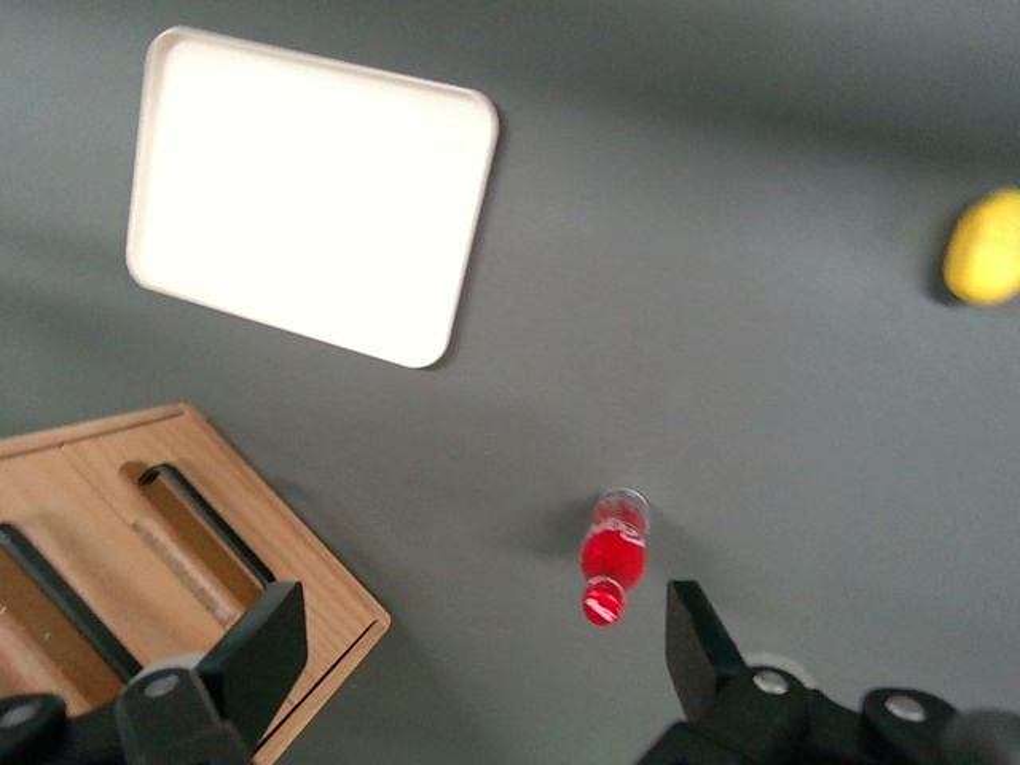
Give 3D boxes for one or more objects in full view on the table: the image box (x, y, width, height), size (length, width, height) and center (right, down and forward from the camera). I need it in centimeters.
1. red soda bottle: [580, 488, 69, 138]; [5.0, 3.7, 19.0]; [9.0, 13.4, 51.5] cm

